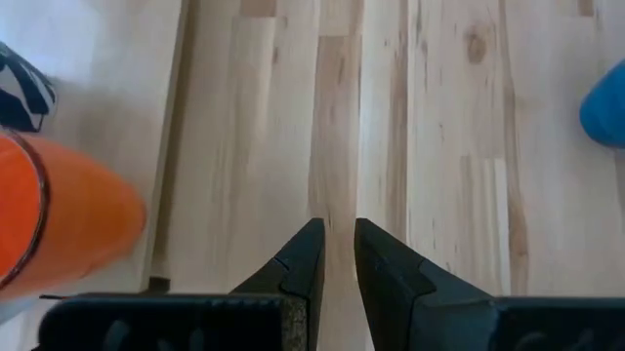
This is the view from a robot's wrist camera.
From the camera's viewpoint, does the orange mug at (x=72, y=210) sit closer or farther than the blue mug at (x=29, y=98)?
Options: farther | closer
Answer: closer
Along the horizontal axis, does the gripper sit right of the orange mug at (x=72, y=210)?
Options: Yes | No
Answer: Yes
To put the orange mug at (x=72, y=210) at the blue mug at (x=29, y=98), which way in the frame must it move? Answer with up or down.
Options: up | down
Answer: up
